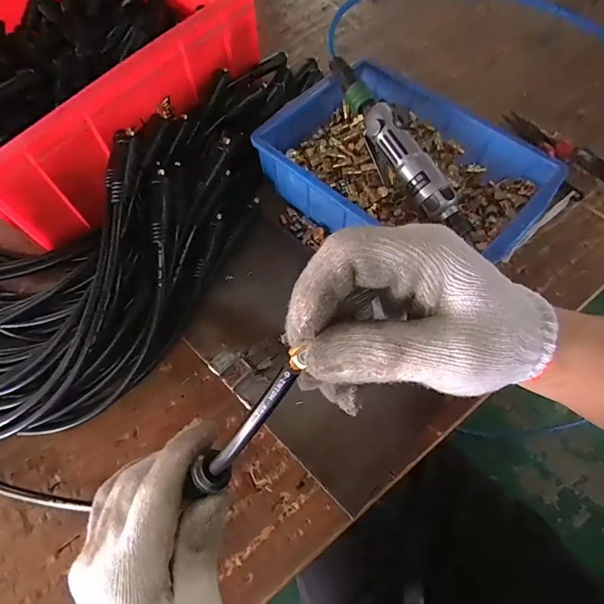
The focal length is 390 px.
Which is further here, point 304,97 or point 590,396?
point 304,97

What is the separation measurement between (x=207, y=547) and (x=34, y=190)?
380 millimetres

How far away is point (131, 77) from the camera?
42.1 cm

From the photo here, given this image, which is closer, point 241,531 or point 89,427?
point 241,531

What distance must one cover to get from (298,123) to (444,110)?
0.176m

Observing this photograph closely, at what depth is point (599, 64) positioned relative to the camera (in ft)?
1.855

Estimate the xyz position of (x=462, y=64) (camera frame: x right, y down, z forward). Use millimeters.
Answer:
(293, -432, 708)

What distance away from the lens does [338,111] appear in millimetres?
510

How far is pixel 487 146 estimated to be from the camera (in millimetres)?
454

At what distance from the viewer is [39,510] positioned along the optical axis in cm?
35.7

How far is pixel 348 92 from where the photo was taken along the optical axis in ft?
1.503

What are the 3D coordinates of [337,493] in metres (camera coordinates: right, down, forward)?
(0.031, 0.171, 0.346)

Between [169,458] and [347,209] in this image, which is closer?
[169,458]

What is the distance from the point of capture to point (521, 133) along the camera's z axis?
1.739 feet

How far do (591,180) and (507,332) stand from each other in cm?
47.7

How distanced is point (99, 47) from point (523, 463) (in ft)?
4.133

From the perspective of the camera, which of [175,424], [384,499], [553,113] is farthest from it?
[553,113]

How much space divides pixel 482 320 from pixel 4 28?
2.234ft

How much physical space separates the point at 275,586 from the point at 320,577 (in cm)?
10.7

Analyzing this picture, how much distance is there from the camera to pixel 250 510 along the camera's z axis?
356 millimetres

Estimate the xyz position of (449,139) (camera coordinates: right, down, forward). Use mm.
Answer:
(184, -203, 485)

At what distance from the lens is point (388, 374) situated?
16.9 centimetres

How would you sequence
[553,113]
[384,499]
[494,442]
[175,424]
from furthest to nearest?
[494,442] > [553,113] > [384,499] > [175,424]
